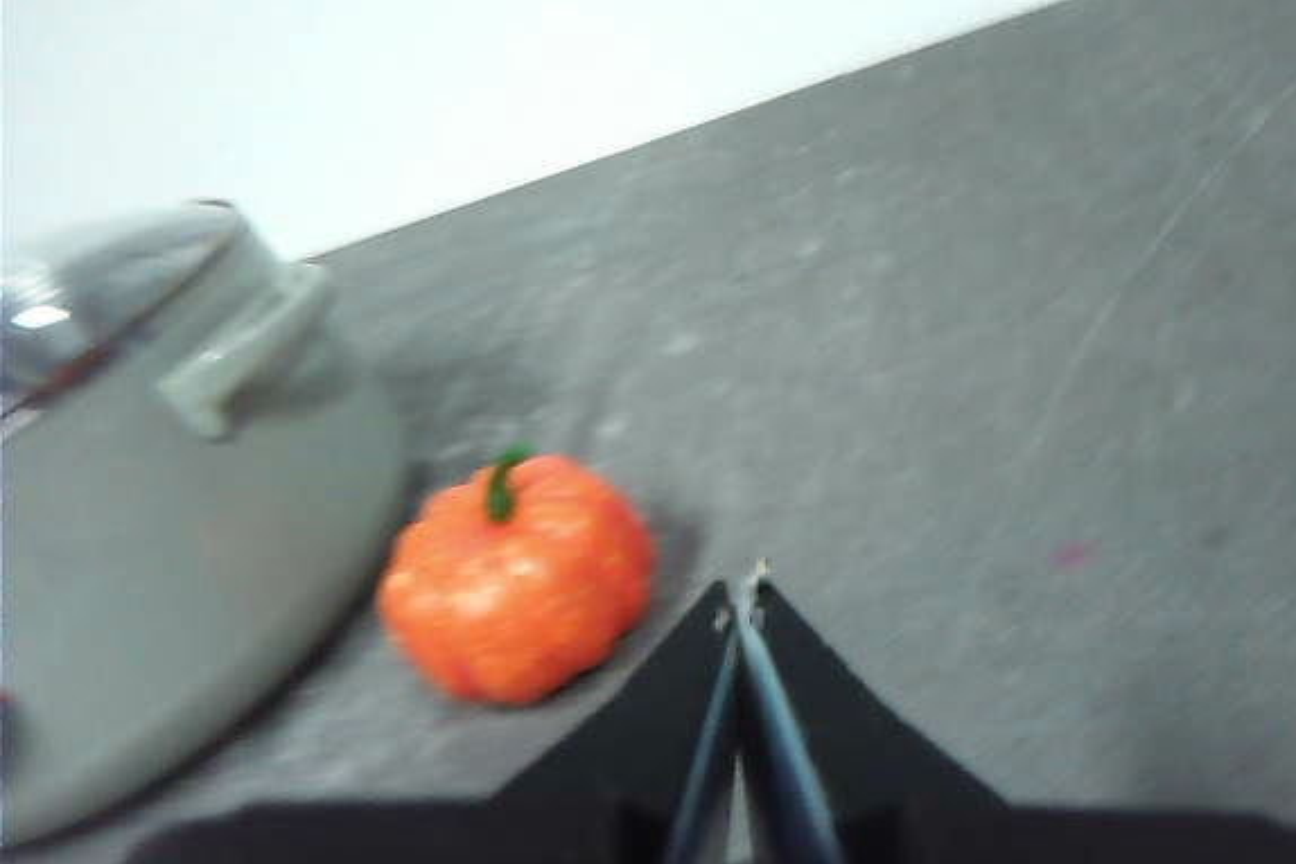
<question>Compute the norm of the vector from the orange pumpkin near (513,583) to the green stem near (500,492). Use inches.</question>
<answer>1.3 inches</answer>
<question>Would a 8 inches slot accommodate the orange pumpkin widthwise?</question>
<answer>Yes</answer>
